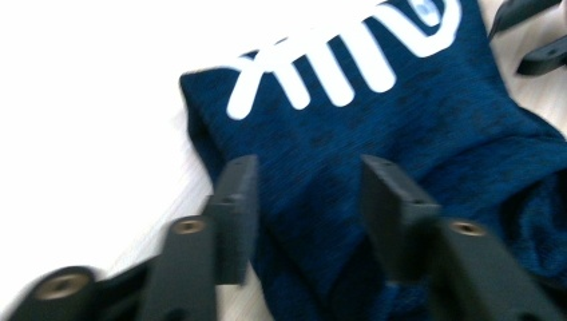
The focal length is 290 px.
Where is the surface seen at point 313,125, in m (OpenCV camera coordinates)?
(0.016, -0.020, 0.160)

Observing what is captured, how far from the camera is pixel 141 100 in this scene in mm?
171

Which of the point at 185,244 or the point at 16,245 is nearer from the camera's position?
the point at 185,244

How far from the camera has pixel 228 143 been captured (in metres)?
0.150

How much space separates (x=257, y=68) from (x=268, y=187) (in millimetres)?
72

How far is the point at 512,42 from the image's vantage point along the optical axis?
238 mm

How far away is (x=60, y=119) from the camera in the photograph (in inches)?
6.31

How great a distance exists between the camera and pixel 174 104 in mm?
174

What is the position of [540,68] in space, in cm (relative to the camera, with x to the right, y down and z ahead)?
(15.1, -5.4, 17.0)

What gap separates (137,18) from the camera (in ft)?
0.628

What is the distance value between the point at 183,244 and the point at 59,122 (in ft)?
0.482

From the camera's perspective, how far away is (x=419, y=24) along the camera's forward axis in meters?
0.180

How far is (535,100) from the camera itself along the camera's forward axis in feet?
0.717

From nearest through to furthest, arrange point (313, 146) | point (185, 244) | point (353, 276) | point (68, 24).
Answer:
point (185, 244), point (353, 276), point (313, 146), point (68, 24)

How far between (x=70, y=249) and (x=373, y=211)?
143 millimetres

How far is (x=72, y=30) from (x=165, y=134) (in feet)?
0.309

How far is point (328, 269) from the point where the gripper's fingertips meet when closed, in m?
0.044

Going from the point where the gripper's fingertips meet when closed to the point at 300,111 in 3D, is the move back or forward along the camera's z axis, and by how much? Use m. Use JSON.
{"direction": "forward", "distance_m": 0.049}

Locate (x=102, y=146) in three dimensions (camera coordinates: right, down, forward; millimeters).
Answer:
(-100, -8, 159)

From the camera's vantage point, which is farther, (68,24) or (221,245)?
(68,24)

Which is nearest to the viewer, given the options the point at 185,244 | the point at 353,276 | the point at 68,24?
the point at 185,244

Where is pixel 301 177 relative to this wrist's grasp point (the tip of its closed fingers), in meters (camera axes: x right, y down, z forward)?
(-0.001, 0.001, 0.033)

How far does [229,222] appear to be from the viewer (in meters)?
0.076

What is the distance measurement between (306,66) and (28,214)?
0.541 ft

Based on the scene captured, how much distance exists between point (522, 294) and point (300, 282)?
97mm

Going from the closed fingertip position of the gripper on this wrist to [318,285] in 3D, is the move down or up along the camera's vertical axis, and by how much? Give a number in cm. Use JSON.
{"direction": "down", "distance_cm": 4.7}
